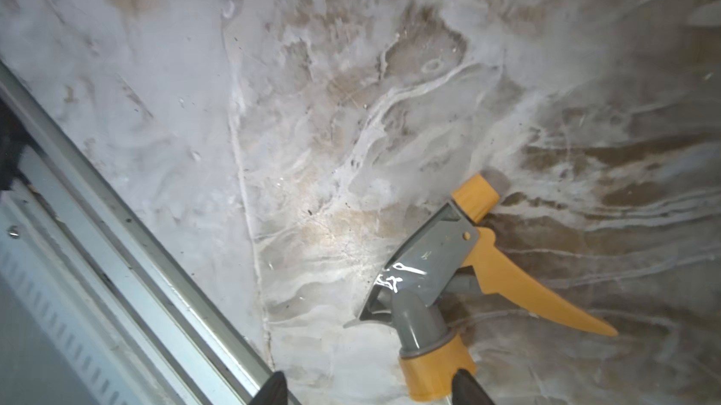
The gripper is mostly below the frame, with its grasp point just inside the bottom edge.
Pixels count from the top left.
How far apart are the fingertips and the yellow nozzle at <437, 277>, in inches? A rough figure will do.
2
